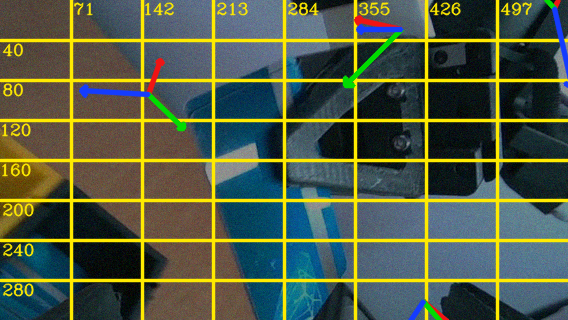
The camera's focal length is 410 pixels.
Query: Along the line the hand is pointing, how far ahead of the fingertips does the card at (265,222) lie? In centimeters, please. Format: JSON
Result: {"result_cm": 2.9}
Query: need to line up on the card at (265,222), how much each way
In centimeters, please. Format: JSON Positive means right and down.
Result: {"right_cm": -0.4, "down_cm": -0.5}
